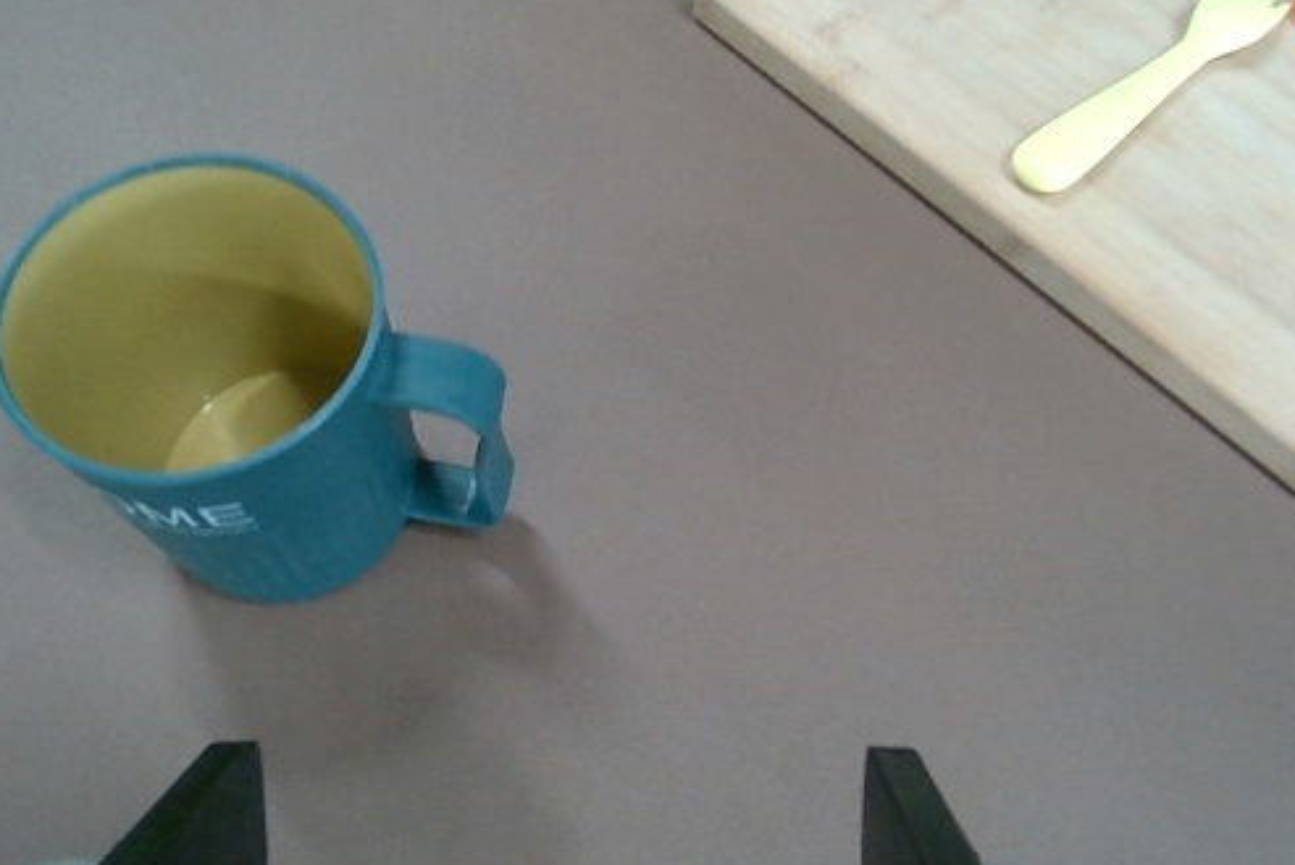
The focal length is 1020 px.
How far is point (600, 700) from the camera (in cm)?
27.8
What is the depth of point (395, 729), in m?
0.272
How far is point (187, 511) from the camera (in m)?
0.219
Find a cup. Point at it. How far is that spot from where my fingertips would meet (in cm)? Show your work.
Where the fingertips would meet: pixel (564, 807), depth ≈ 16.4 cm
Cup: pixel (211, 369), depth ≈ 29.5 cm
Forward = object depth − fingertip depth = 29.5 − 16.4 = 13.1 cm
Right of the fingertips ≈ -11.1 cm
Down from the fingertips ≈ -7.7 cm
Total distance = √(forward² + right² + down²) = √(13.1² + (-11.1)² + (-7.7)²) = 18.8 cm
